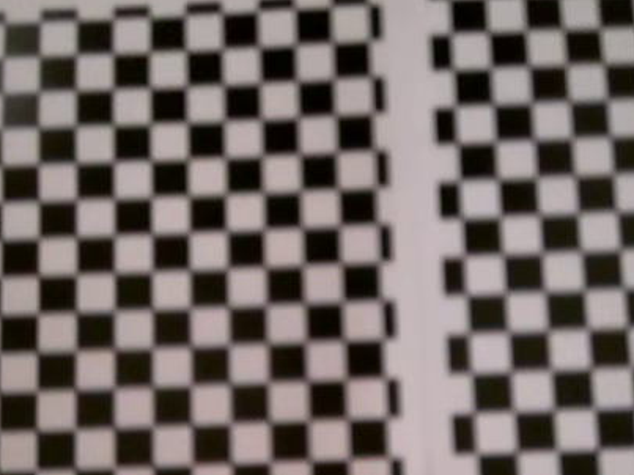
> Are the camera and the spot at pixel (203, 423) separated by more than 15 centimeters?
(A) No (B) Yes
A
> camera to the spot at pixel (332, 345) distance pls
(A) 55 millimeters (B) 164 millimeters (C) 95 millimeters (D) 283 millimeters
C
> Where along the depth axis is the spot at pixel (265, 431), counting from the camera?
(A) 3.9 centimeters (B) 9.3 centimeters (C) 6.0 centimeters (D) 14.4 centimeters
B
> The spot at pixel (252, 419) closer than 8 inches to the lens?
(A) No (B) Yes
B
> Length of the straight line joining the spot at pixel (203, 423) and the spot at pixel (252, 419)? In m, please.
0.009 meters.
